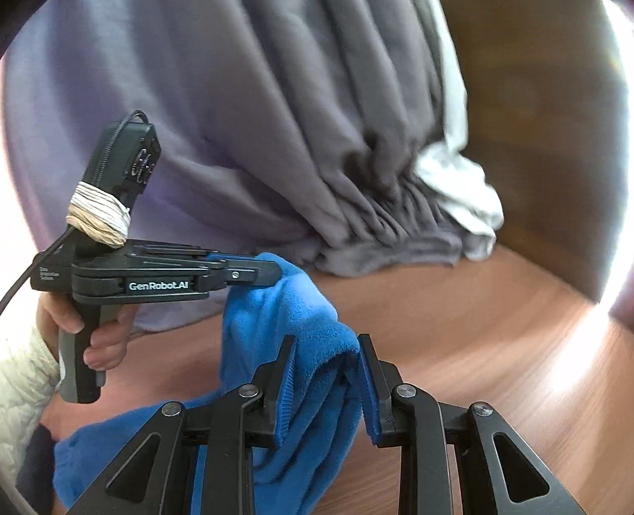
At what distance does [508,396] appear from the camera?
0.552ft

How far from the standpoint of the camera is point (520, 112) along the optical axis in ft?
0.725

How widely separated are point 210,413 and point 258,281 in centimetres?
11.3

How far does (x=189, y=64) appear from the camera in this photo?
0.717 ft

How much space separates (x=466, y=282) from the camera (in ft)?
1.039

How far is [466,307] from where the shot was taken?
0.923 feet

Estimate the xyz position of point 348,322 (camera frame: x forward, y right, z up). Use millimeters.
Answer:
(314, 39, -81)

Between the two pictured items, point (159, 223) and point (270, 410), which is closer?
point (270, 410)

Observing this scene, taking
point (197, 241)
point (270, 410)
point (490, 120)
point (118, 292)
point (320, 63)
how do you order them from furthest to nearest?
point (197, 241)
point (490, 120)
point (320, 63)
point (118, 292)
point (270, 410)

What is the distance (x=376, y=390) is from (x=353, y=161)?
0.860 ft

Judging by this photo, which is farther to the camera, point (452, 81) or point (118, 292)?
point (452, 81)

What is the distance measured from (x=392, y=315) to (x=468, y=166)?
24.6 centimetres

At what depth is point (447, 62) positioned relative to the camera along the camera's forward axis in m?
0.245

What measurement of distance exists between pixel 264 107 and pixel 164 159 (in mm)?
129

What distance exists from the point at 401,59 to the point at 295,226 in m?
0.276

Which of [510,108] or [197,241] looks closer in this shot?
[510,108]

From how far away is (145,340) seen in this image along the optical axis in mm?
369

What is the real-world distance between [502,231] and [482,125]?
173 mm

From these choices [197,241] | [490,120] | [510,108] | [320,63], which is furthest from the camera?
[197,241]

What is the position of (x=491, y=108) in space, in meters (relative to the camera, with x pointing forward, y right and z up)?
(0.261, 0.244, 0.216)

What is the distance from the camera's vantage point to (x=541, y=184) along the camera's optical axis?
0.241 m

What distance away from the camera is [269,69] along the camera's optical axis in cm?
20.7

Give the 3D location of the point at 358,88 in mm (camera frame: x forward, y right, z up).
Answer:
(227, 42, 177)
